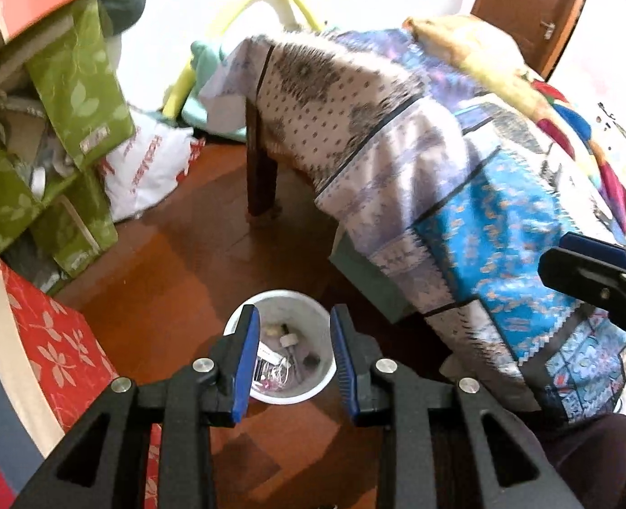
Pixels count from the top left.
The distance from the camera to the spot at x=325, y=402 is 55.3 centimeters.
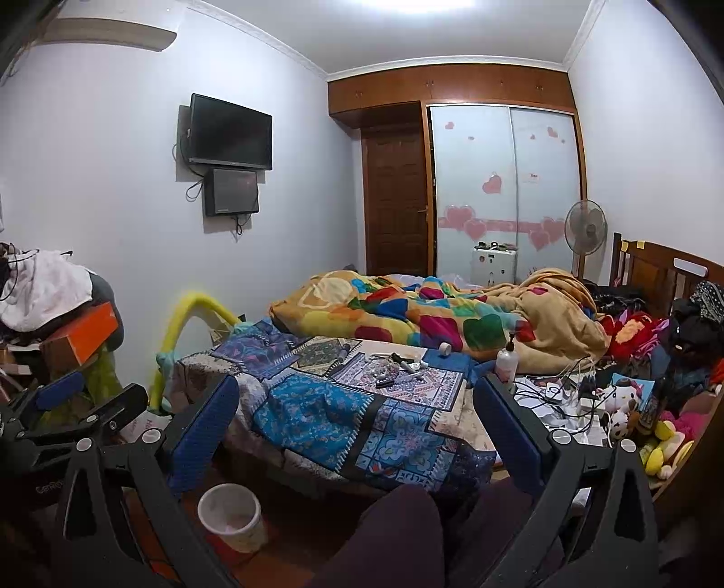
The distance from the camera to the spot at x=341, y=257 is 310.8 centimeters.
